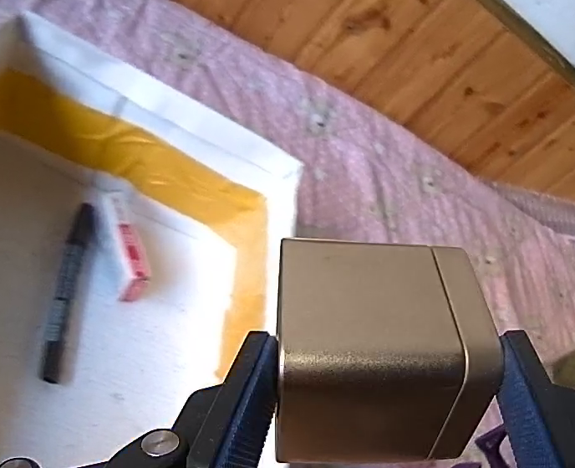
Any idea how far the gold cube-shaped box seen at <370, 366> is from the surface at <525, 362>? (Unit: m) Around 0.033 m
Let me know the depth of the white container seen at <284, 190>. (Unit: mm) Around 353 mm
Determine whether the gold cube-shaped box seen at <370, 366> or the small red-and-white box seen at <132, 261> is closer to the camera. The gold cube-shaped box
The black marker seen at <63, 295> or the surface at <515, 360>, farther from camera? The black marker seen at <63, 295>
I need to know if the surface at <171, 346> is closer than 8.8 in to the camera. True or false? False
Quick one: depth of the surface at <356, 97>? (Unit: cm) Around 67.4 cm
